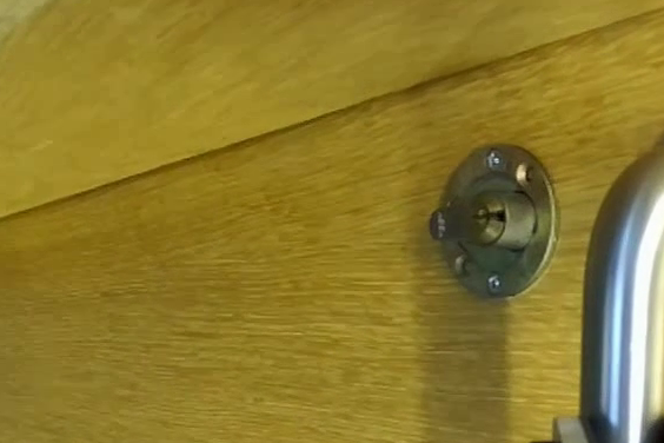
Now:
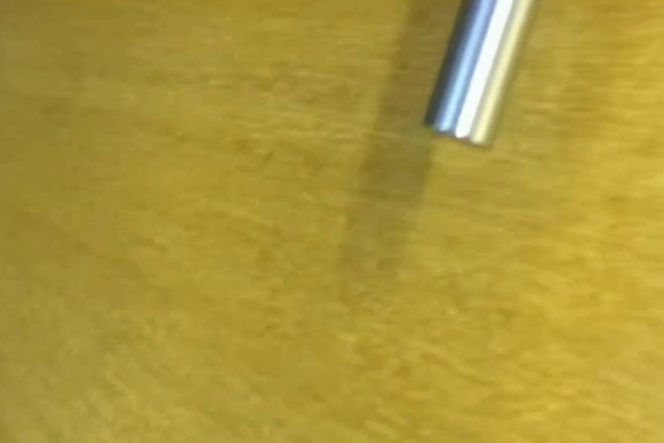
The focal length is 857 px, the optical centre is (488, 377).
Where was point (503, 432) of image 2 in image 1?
out of view
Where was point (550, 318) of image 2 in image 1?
out of view
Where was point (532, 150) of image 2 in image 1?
out of view
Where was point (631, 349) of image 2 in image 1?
out of view
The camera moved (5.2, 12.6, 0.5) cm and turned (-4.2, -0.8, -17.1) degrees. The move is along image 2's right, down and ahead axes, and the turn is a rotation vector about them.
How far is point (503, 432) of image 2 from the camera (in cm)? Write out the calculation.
Match in image 1: out of view, so can't triangulate
Estimated depth ~ 27.7 cm
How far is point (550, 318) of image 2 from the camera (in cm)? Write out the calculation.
Match in image 1: out of view, so can't triangulate
Estimated depth ~ 26.9 cm
